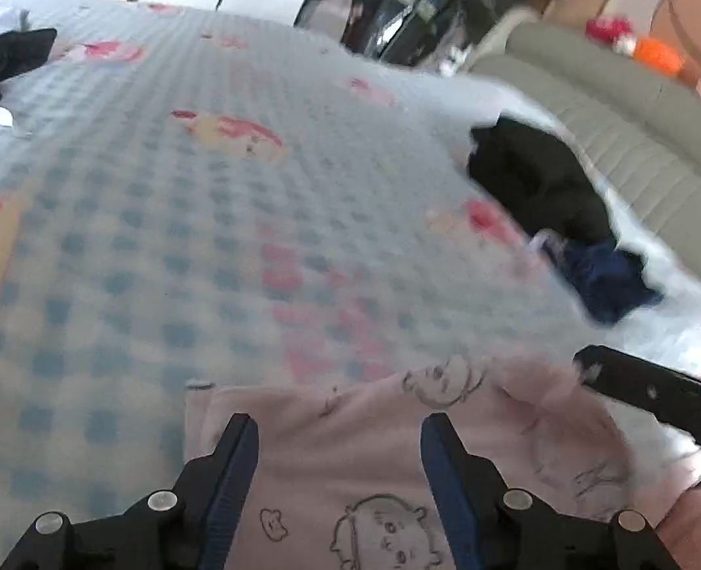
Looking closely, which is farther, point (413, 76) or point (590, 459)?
point (413, 76)

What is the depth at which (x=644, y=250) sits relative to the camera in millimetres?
628

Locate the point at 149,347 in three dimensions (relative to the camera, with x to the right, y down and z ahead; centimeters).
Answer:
(-8.4, 2.5, 15.2)

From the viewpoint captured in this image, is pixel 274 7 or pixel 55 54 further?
pixel 274 7

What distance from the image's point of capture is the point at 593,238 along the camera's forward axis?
53.7cm

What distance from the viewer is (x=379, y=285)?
0.26m

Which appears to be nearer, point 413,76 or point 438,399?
point 438,399

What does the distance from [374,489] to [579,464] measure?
108mm

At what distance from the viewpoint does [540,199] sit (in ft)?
1.74

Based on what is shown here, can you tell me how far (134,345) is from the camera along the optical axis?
0.15 metres

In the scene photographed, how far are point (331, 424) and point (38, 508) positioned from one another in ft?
0.37

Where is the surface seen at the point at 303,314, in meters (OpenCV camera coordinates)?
(-0.025, 0.016, 0.213)

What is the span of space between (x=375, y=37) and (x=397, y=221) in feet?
6.46

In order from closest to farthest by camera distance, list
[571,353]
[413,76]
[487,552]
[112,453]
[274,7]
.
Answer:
[487,552] → [112,453] → [571,353] → [413,76] → [274,7]

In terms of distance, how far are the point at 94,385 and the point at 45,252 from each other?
0.08m

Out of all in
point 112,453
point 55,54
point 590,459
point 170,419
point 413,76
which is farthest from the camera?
point 413,76

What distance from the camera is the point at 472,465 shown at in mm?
86

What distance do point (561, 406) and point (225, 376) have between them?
159mm

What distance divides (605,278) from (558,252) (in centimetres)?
8.5

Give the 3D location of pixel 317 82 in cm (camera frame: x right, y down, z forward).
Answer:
(-6.0, -40.0, 72.1)

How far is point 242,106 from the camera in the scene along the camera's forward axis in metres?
0.45

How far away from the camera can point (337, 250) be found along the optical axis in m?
0.28

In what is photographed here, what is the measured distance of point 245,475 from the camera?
93 millimetres
